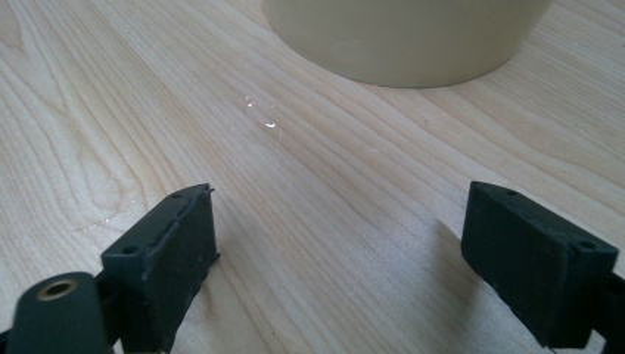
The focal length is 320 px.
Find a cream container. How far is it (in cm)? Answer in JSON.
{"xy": [404, 36], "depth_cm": 11.4}
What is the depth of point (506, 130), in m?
0.125
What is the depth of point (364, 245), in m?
0.103
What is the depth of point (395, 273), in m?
0.098
